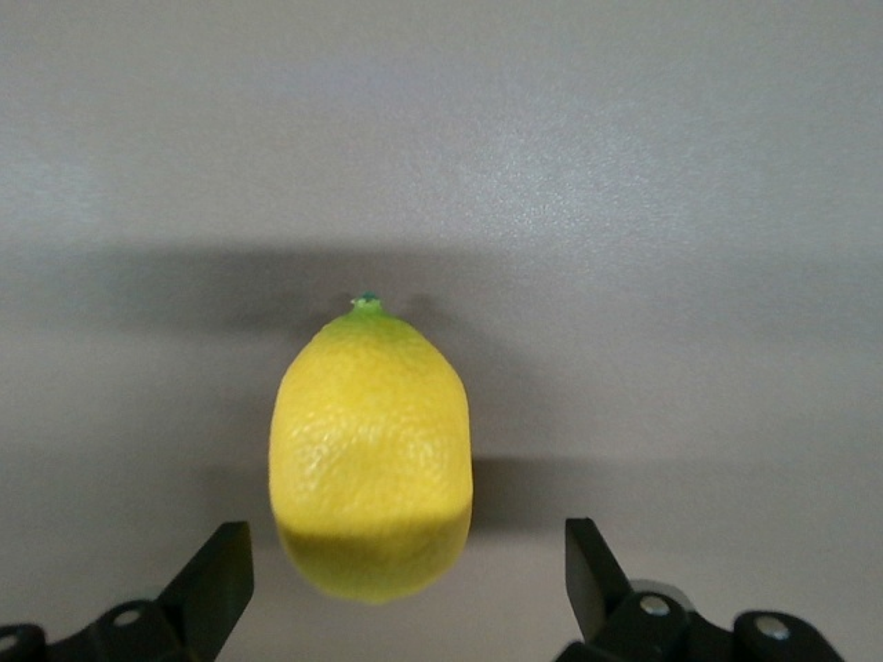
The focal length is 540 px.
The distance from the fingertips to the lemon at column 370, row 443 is 0.04 m.
